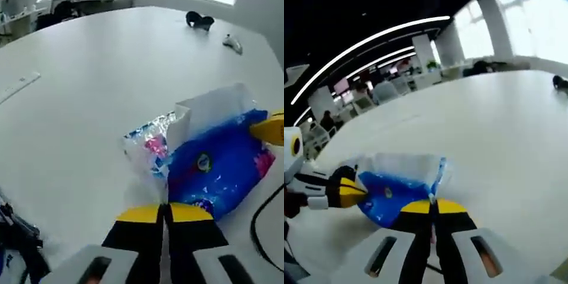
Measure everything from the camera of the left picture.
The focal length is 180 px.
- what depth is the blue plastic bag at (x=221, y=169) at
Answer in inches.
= 5.6
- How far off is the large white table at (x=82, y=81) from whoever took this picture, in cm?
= 32.7
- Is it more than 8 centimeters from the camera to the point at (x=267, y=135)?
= Yes.
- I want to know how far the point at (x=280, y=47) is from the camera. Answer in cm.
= 137.1
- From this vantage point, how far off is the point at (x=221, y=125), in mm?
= 149
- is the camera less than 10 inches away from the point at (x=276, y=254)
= Yes.
